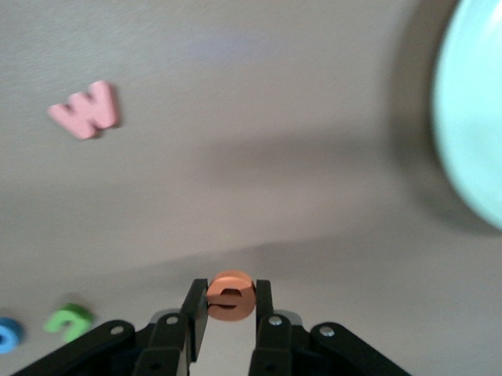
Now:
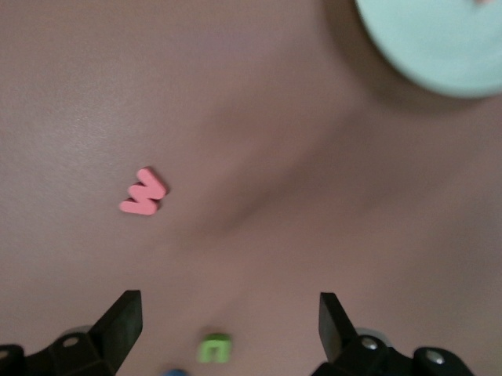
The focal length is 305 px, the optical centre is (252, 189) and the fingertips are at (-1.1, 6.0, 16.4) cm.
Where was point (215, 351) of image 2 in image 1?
[68, 325]
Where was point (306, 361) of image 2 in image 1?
out of view
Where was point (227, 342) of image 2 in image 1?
[86, 322]
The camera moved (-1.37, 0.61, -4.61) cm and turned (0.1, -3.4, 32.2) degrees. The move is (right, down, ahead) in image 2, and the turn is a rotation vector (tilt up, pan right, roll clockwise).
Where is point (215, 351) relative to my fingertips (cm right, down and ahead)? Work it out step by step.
In image 1: (68, 325)
Lens distortion: small
Corrected for the turn = (68, 325) rotated by (-0.1, 3.4, -32.2) degrees = (188, 393)
Disparity in y = 393 - 351 = 42 px
Pixels from centre = 393 - 189 = 204 px
Depth = (focal length × move down - pixels from centre × move ahead) / disparity = (305 × 0.61 - 204 × (-4.61)) / 42 = (186.05 - (-940.44)) / 42 = 1126.49 / 42 = 26.8 cm
Right of the camera ≈ -3.3 cm
Down from the camera ≈ 14.4 cm
From the fingertips = (right, down, depth) - fingertips = (-3.3, 14.4, 26.8) - (-1.1, 6.0, 16.4) = (-2.2, 8.4, 10.4) cm
If I closed now, would that point be between the fingertips? no
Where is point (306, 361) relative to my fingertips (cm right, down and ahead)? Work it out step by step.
In image 1: out of view, so can't triangulate
Depth by eye ≈ 28.5 cm
Right of the camera ≈ 5.0 cm
Down from the camera ≈ 16.3 cm
From the fingertips = (right, down, depth) - fingertips = (5.0, 16.3, 28.5) - (-1.1, 6.0, 16.4) = (6.1, 10.3, 12.1) cm
If I closed now, would that point be between the fingertips? no
